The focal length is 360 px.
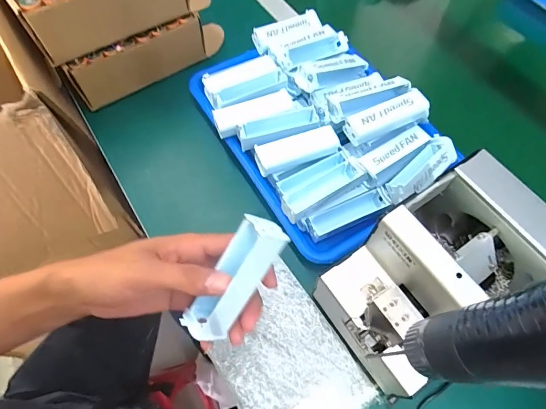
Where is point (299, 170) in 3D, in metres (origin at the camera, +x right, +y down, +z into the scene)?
(0.034, -0.043, 0.453)

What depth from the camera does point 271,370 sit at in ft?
1.219

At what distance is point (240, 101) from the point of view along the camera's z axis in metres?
0.470

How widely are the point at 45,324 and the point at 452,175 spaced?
375 millimetres

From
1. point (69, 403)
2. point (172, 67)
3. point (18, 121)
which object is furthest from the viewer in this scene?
point (172, 67)

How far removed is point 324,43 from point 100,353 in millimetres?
595

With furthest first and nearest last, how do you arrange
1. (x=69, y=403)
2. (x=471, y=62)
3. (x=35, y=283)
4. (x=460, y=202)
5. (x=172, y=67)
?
1. (x=471, y=62)
2. (x=172, y=67)
3. (x=69, y=403)
4. (x=460, y=202)
5. (x=35, y=283)

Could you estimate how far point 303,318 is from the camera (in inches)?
15.62

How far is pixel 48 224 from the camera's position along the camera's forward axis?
1.473ft

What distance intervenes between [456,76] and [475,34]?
0.246 m

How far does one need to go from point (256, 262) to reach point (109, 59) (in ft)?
1.222

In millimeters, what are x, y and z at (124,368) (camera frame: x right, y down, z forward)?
(-241, 267, 596)

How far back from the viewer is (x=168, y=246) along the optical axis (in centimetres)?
28.8

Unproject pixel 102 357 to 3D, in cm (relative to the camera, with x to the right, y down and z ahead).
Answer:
(-27.5, 24.7, 59.1)

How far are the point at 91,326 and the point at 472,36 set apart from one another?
4.589 ft

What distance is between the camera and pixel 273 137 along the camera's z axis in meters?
0.442

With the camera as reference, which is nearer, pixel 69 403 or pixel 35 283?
pixel 35 283

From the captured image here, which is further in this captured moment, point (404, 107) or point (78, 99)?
point (78, 99)

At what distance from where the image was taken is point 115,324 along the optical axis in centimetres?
60.9

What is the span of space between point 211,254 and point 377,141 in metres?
0.260

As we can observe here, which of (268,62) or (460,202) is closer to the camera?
(460,202)

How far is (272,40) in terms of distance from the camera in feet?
1.758

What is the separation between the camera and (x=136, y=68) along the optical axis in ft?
1.670
